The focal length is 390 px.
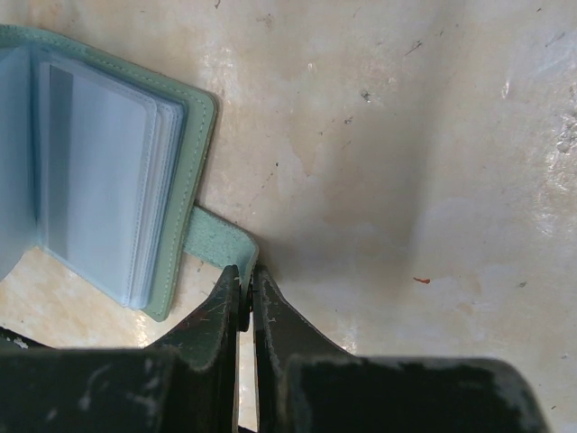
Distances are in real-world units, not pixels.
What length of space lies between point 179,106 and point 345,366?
0.380ft

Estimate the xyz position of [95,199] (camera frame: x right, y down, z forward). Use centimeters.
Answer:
(-7.8, -0.7, 15.1)

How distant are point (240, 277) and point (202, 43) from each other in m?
0.079

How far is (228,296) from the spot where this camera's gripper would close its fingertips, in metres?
0.041

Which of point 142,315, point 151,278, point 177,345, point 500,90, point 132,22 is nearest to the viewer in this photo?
point 177,345

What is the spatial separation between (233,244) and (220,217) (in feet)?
0.037

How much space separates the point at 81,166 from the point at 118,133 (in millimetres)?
26

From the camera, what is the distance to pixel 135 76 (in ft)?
0.445

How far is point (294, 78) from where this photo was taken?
12.1 cm

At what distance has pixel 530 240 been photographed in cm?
11.4

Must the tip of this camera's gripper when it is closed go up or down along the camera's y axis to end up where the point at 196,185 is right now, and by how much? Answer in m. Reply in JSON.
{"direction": "up", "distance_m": 0.033}

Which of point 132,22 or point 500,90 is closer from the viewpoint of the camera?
point 500,90

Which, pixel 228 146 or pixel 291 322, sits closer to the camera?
pixel 291 322

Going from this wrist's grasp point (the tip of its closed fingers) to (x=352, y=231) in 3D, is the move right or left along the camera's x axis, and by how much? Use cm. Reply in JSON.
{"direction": "right", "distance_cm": 3.6}

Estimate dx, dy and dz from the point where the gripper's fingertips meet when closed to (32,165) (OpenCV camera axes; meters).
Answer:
(-0.093, -0.043, 0.008)

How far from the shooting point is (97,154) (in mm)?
143

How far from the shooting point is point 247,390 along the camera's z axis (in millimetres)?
175

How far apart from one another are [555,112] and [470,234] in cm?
3.8

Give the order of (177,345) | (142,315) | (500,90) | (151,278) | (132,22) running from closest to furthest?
(177,345) → (500,90) → (132,22) → (151,278) → (142,315)

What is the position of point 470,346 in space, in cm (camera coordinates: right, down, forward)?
(5.9, 4.3, 13.2)

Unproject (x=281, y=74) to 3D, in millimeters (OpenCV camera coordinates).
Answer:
(-2, -44, 122)

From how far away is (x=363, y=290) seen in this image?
138mm

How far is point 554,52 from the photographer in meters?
0.098

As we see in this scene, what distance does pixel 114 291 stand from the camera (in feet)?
0.548

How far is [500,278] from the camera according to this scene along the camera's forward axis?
0.396 ft

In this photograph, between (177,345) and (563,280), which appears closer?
(177,345)

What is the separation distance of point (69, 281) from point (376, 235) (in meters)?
0.162
